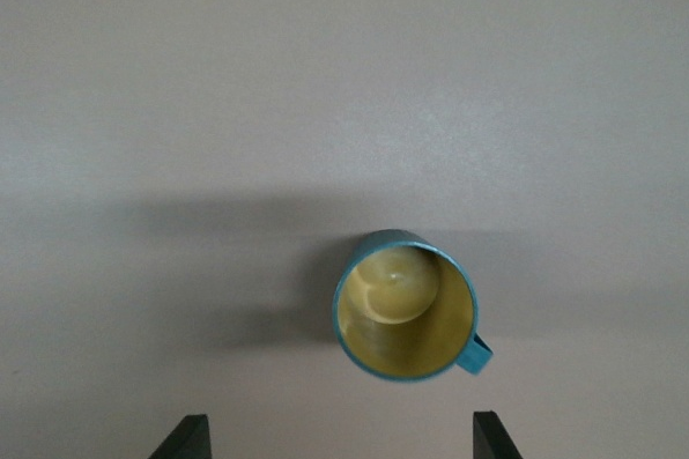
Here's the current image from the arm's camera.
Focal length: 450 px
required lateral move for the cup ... right
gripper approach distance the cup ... 178 mm
